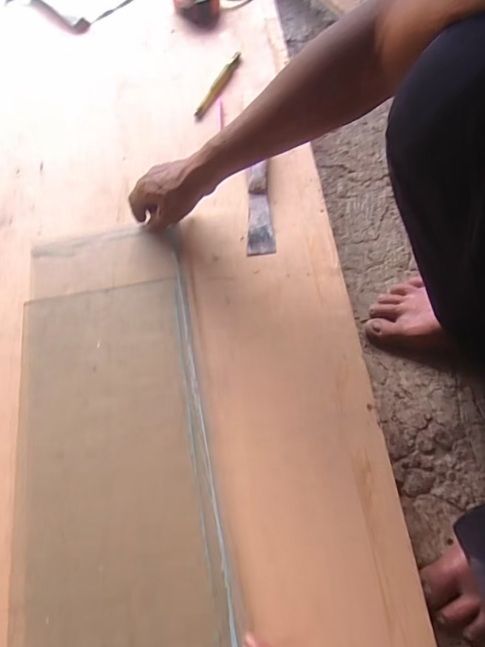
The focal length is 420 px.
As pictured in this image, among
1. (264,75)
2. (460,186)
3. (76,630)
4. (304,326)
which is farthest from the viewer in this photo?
(264,75)

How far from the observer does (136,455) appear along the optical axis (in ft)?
1.630

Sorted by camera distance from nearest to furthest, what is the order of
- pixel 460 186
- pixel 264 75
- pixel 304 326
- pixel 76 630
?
pixel 460 186
pixel 76 630
pixel 304 326
pixel 264 75

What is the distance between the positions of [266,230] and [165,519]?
386 millimetres

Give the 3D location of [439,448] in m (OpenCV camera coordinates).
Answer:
(0.243, 0.153, 0.533)

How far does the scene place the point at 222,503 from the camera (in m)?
0.472

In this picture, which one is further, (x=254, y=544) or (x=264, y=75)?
(x=264, y=75)

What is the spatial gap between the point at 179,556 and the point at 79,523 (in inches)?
4.55

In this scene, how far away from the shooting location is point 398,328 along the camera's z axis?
56.7 cm

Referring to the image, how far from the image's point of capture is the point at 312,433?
0.504 m

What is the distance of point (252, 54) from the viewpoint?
72.4 cm

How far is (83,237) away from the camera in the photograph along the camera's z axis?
0.598 meters

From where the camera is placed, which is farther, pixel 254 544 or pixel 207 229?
pixel 207 229

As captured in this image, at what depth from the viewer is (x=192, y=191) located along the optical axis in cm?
49.3

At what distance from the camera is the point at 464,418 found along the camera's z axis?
1.782ft

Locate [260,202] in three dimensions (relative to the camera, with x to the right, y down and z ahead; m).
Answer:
(0.027, -0.178, 0.608)

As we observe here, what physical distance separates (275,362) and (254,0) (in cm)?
71.9

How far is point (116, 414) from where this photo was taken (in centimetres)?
51.0

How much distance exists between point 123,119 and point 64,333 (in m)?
0.372

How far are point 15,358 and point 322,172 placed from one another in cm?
54.2

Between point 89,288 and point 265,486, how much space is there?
1.122ft

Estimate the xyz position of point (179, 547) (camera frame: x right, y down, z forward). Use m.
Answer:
(-0.067, 0.238, 0.459)

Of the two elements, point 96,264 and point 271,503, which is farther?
point 96,264
